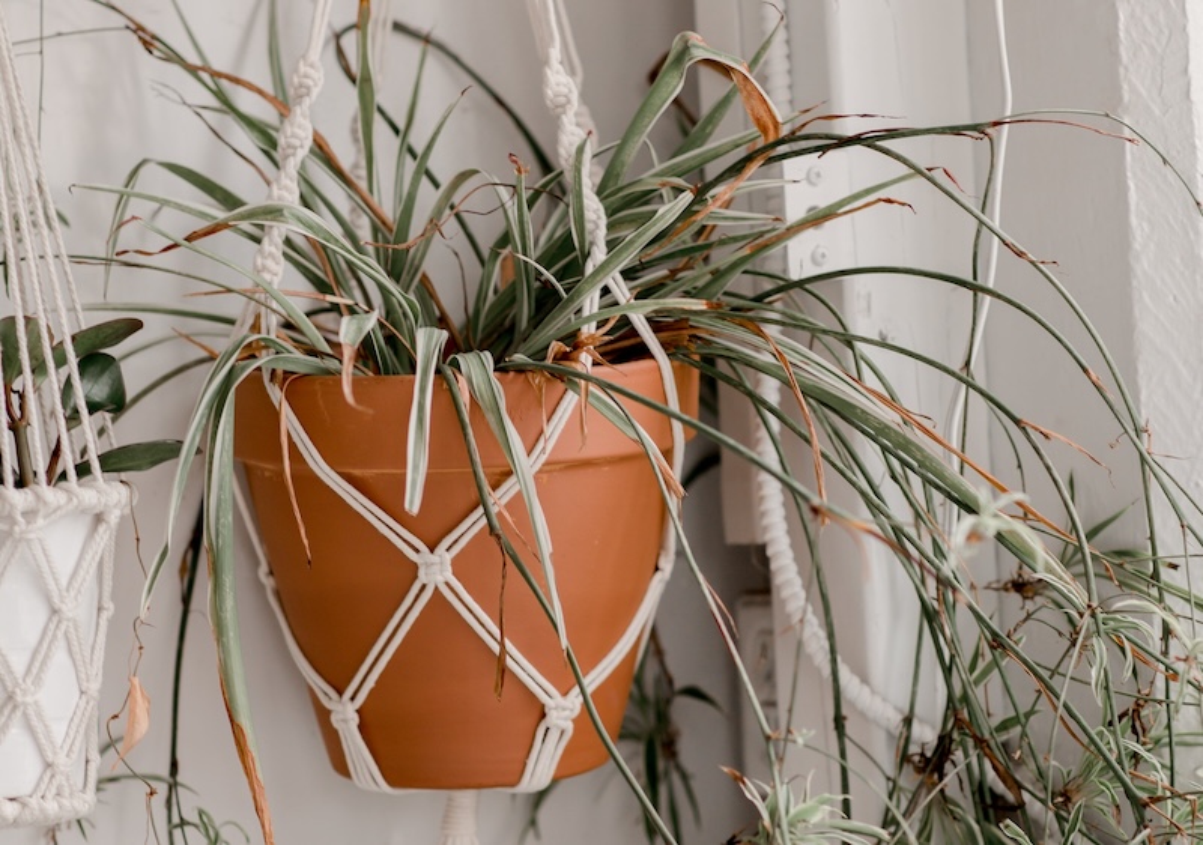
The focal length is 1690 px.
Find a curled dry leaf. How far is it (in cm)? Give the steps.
Position in the image: (134, 719)
Edges: (115, 769), (137, 677)
Size in the image = √((137 - 115)² + (769 - 677)²) = 95 px
Actual size ≈ 3.8 cm
Depth = focal length × actual size / size in the image = 1690 × 3.8 / 95 = 67.6 cm
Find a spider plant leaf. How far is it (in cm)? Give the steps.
Position in the image: (518, 463)
Edges: (472, 352), (566, 647)
Size in the image = √((566 - 472)² + (647 - 352)²) = 310 px
Actual size ≈ 12.6 cm
Depth = focal length × actual size / size in the image = 1690 × 12.6 / 310 = 68.7 cm
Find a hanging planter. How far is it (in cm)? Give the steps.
Position in the image: (465, 591)
Edges: (239, 393), (623, 708)
Size in the image = √((623 - 239)² + (708 - 393)²) = 497 px
Actual size ≈ 22.7 cm
Depth = focal length × actual size / size in the image = 1690 × 22.7 / 497 = 77.2 cm
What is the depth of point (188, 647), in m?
0.880
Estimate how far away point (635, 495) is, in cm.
78.7
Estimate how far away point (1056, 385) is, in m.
0.872
